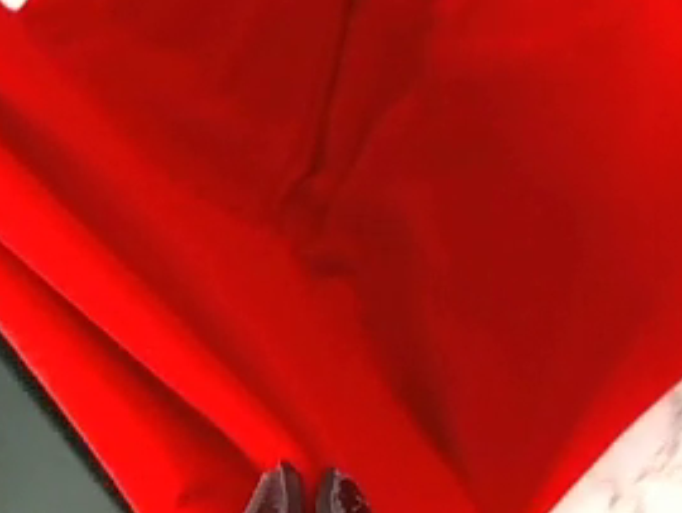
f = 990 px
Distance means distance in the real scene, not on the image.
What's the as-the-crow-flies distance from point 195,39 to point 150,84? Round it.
Estimated: 2 centimetres.

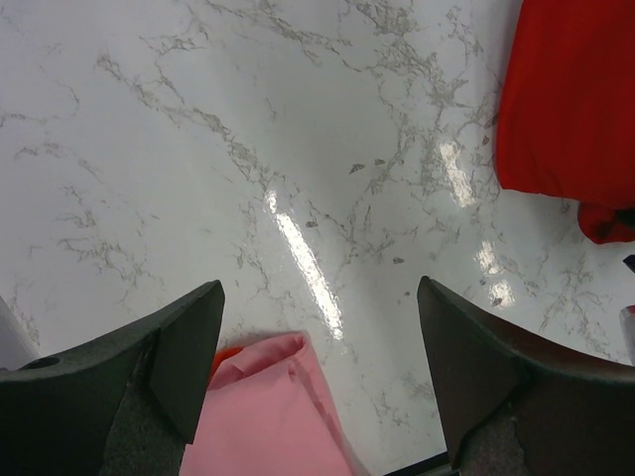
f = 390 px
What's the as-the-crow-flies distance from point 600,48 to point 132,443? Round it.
Estimated: 35 centimetres.

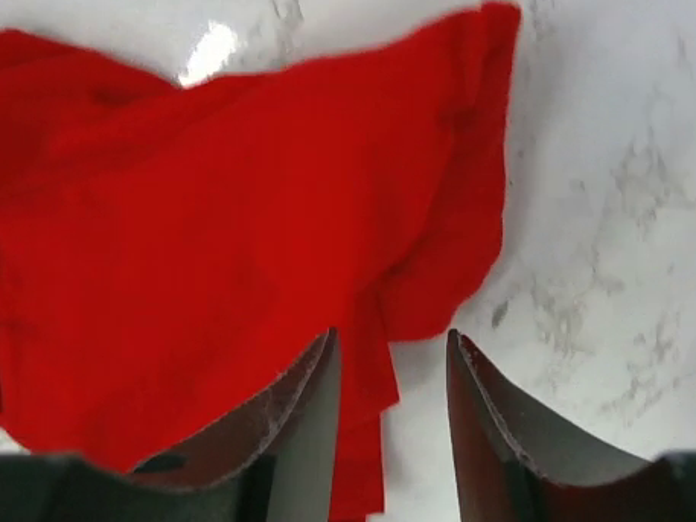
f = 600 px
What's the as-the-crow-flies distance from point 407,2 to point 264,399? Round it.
Estimated: 18 centimetres.

